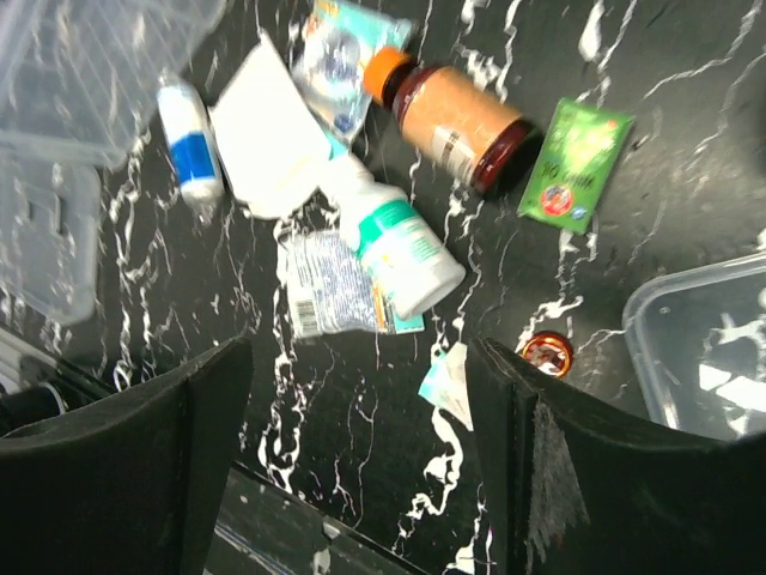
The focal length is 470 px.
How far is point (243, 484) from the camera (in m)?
0.40
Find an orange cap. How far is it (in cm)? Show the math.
Pixel: (384, 62)
Opposite edges: (368, 92), (396, 50)
Size in the image = sqrt((396 - 368)^2 + (92 - 50)^2) = 50 px
Physical size: about 2.6 cm
Depth = focal length * physical size / size in the image = 470 * 2.6 / 50 = 24.4 cm
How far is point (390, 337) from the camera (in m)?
0.31
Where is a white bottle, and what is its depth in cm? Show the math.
Pixel: (402, 254)
Opposite edges: (356, 253), (413, 208)
Size in the image = sqrt((413 - 356)^2 + (253 - 208)^2) = 73 px
Physical size: about 4.1 cm
Depth = focal length * physical size / size in the image = 470 * 4.1 / 73 = 26.4 cm
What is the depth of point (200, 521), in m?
0.11
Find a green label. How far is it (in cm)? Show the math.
Pixel: (587, 137)
Opposite edges: (553, 223), (597, 107)
Size in the image = sqrt((597 - 553)^2 + (223 - 107)^2) = 124 px
Physical size: about 5.5 cm
Depth = focal length * physical size / size in the image = 470 * 5.5 / 124 = 20.8 cm
